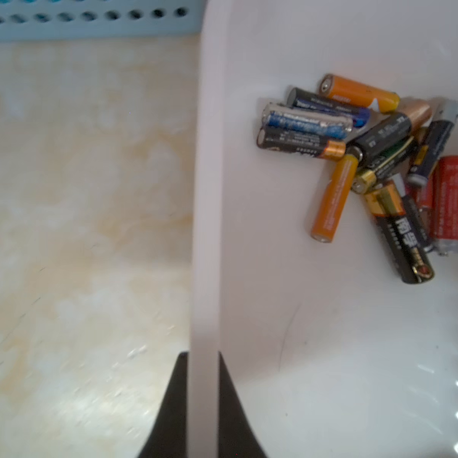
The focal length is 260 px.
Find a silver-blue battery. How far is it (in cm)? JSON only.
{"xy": [307, 121], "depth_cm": 12.4}
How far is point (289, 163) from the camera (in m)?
0.131
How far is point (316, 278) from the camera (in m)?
0.128
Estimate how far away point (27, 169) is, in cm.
18.0
